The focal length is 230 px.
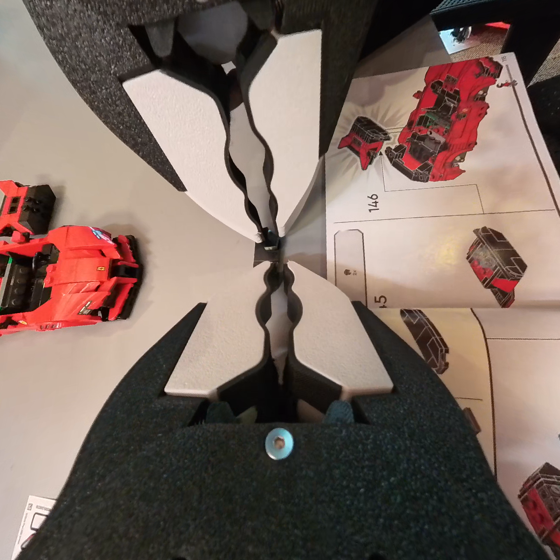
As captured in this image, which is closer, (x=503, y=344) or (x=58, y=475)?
(x=503, y=344)

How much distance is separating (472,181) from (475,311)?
3.25 inches

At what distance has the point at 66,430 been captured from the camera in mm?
152

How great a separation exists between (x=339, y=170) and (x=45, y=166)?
0.901ft

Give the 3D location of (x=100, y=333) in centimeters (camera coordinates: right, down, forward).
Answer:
(-12.7, 3.8, 16.6)

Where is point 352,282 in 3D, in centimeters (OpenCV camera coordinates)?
(4.2, 0.1, 13.7)

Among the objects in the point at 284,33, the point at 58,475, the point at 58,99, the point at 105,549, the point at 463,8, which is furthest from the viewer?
the point at 58,99

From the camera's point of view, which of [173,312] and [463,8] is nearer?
[173,312]

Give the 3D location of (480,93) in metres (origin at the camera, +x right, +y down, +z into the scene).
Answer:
(0.132, -0.123, 0.155)

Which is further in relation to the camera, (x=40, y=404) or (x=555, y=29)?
(x=555, y=29)

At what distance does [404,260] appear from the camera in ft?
0.441

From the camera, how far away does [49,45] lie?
65 millimetres

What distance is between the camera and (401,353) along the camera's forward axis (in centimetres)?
7.3

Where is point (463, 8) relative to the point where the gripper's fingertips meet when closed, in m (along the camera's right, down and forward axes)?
(0.170, -0.241, 0.072)

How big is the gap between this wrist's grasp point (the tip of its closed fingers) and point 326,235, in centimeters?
3.6

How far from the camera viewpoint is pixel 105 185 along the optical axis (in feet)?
0.664

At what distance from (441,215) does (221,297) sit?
13.3cm

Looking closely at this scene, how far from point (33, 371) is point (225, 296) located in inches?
7.02

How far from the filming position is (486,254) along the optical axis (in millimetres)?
126

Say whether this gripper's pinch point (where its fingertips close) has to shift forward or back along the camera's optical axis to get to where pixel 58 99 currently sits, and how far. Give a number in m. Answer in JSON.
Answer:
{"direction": "forward", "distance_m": 0.104}

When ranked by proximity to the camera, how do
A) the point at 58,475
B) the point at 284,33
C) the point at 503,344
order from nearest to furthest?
the point at 284,33 → the point at 503,344 → the point at 58,475

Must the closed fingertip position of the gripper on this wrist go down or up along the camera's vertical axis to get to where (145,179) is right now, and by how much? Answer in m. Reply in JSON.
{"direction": "up", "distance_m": 0.075}

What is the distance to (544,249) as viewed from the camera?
121mm

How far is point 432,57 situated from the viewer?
0.171m

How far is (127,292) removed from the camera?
0.162 meters

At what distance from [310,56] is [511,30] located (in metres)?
0.377

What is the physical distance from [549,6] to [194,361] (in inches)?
16.14
